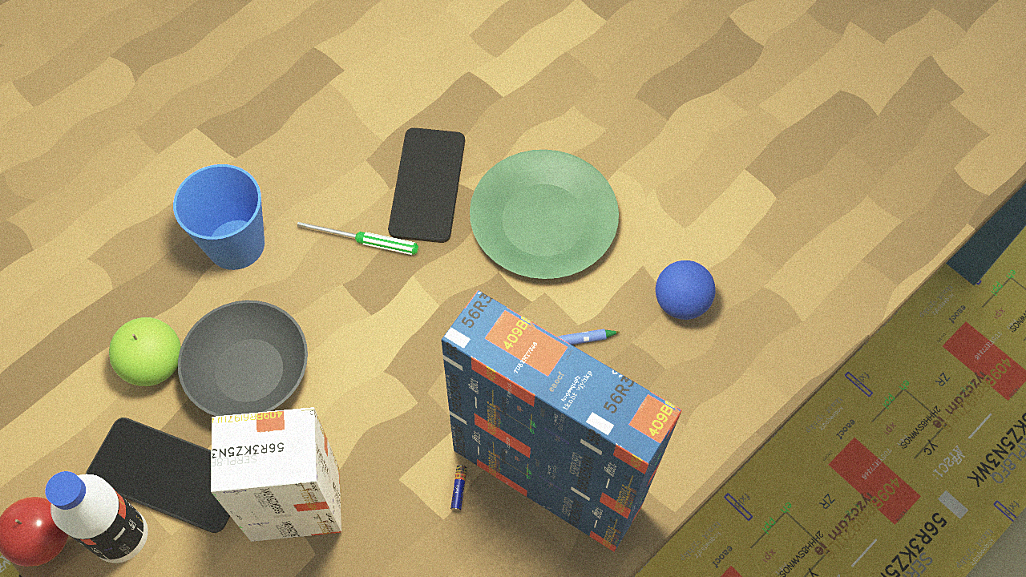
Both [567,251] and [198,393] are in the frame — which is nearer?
[198,393]

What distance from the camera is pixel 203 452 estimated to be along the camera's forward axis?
1.140 meters

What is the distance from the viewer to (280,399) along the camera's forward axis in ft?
3.772

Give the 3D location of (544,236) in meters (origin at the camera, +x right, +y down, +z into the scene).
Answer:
(0.035, -0.057, 1.259)

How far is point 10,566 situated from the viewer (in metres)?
1.865

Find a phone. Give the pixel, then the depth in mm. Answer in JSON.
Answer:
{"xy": [159, 473], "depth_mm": 1130}

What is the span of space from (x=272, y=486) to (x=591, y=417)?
0.285 metres

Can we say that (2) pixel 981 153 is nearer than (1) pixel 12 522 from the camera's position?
No

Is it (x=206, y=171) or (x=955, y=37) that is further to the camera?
(x=955, y=37)

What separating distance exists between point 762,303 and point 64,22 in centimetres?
90.1

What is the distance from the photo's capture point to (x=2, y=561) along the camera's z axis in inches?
73.57

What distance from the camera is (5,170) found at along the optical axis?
1.294 meters

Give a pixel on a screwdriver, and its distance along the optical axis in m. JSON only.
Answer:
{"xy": [370, 240], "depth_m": 1.244}

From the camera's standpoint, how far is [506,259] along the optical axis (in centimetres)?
123.3

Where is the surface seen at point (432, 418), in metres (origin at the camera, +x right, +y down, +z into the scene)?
(-0.083, 0.134, 1.168)

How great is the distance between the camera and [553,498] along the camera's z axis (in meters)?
1.082

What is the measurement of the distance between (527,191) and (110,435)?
0.514m

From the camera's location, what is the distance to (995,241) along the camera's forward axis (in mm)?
1990

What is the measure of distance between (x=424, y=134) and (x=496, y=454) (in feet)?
1.381
